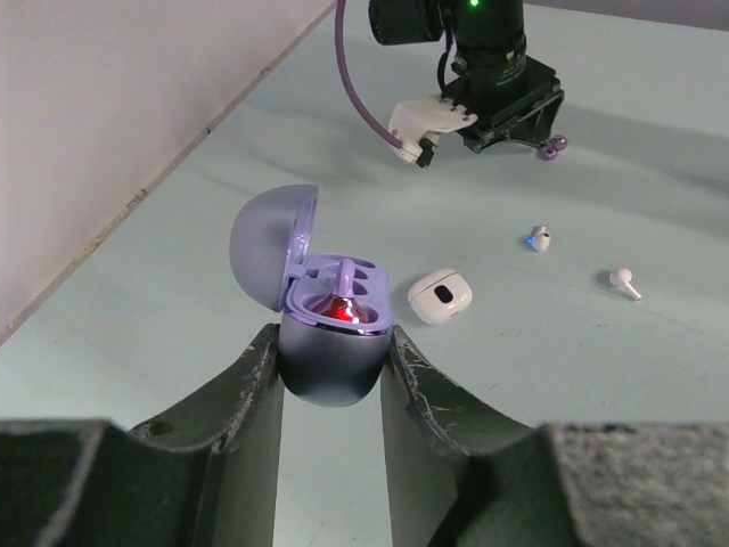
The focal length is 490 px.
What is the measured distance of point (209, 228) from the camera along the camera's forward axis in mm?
550

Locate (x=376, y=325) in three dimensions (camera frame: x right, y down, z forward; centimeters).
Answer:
(0.3, 1.2, 11.7)

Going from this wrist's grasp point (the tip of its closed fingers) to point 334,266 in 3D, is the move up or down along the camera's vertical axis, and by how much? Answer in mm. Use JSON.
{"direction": "up", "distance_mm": 21}

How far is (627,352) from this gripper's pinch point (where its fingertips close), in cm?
34.7

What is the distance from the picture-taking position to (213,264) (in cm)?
52.1

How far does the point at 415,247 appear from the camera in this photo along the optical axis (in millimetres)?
496

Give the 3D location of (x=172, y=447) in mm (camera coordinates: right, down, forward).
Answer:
(-13, 12, 32)

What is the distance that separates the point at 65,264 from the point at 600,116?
63.9cm

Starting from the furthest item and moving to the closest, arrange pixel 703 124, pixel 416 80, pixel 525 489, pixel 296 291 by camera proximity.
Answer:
1. pixel 416 80
2. pixel 703 124
3. pixel 296 291
4. pixel 525 489

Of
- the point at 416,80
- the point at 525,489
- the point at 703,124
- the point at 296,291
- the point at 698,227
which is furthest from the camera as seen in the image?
the point at 416,80

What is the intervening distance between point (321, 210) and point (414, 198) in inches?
4.00

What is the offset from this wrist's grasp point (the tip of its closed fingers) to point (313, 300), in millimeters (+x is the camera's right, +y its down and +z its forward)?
(-4, -13, -29)

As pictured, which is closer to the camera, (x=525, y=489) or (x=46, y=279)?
(x=525, y=489)

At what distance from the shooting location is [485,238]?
0.492 metres

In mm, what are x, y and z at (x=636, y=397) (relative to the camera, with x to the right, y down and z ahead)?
(212, 97, 391)

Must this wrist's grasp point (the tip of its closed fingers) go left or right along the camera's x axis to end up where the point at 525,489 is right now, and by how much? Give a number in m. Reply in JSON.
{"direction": "right", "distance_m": 0.019}

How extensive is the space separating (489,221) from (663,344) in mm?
187

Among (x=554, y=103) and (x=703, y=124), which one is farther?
(x=703, y=124)

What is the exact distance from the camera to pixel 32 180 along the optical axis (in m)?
0.493

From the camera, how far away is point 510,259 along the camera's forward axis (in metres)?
0.475

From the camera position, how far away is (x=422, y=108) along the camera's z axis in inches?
18.11

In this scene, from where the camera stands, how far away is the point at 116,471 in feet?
0.107

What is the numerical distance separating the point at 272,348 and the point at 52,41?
0.508 metres

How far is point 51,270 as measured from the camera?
0.544 meters

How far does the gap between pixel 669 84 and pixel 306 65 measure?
45.9 centimetres

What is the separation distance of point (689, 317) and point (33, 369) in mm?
612
